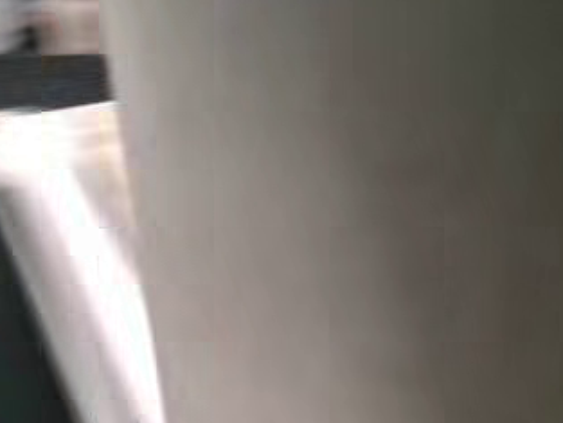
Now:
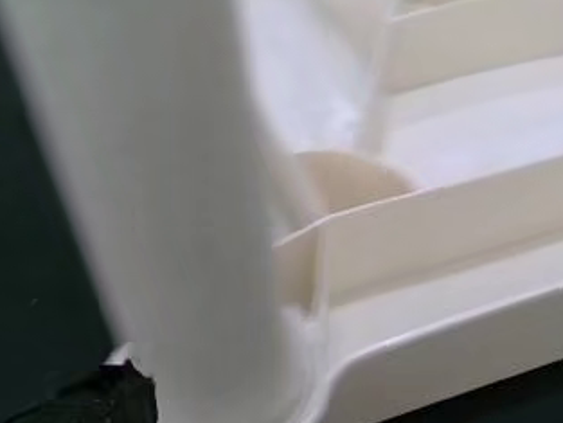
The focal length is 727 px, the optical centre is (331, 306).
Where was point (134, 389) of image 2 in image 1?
on the gripper
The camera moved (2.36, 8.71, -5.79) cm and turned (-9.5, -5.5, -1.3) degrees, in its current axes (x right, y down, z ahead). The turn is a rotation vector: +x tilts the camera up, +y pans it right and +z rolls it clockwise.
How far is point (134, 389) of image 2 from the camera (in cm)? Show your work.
Match in image 1: it moves with the camera, so can't triangulate
Depth ~ 9.4 cm
